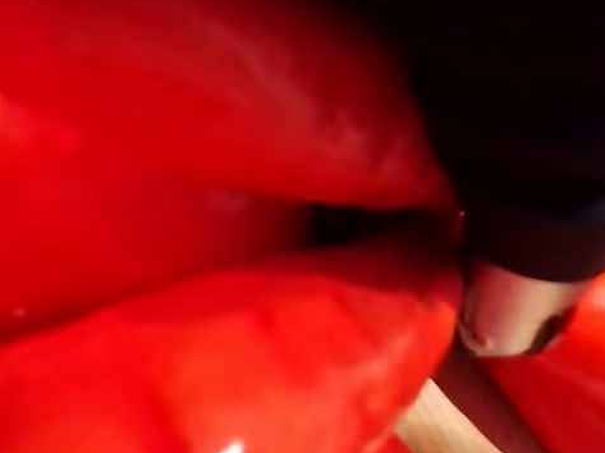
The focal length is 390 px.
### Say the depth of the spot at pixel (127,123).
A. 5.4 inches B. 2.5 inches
B

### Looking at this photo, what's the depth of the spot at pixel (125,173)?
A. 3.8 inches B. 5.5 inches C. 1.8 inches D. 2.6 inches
D

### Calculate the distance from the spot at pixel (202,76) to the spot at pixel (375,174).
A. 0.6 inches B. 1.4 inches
B

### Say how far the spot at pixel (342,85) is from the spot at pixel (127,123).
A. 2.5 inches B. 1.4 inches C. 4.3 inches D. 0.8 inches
B

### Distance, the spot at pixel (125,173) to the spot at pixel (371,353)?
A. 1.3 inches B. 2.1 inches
B

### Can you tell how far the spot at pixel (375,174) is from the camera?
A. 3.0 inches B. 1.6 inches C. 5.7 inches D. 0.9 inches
A

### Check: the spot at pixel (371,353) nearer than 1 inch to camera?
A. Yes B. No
B

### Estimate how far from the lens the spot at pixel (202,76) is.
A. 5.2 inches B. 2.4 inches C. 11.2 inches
B

